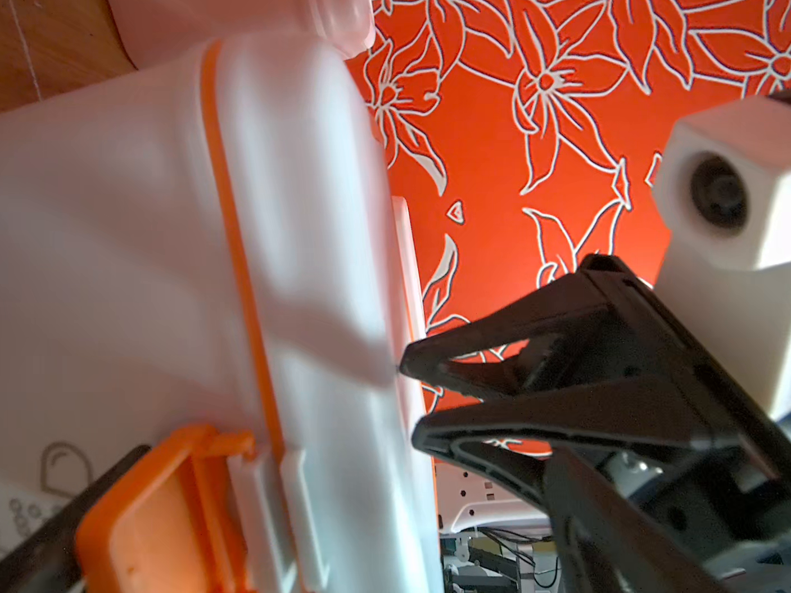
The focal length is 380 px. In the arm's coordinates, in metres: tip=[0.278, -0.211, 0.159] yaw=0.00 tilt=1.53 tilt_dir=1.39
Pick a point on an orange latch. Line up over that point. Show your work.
Orange latch: at (160, 508)
Going straight down, the gripper lands at: (5, 509)
Offset right in the picture ≈ -0.023 m, ignoring height (the point only appears right of the landing spot because of the viewpoint)
Offset up in the picture ≈ -0.015 m
Picture right, in the arm's axes = (cos(yaw), sin(yaw)) = (cos(0.00), sin(0.00)) = (1.000, 0.000)
Picture up, in the arm's axes = (-sin(yaw), cos(yaw)) = (0.000, 1.000)
Move = offset right × picture right + offset up × picture up = -0.023 × (1.000, 0.000) + (-0.015) × (0.000, 1.000) = (-0.023, -0.015) m
Goal = tip + move = (0.278, -0.211) + (-0.023, -0.015) = (0.255, -0.226) m
Length of the move = √((-0.023)² + (-0.015)²) = 0.027 m
Lined up before moving (within 0.02 m)? 0.027 ≥ 0.02, so no
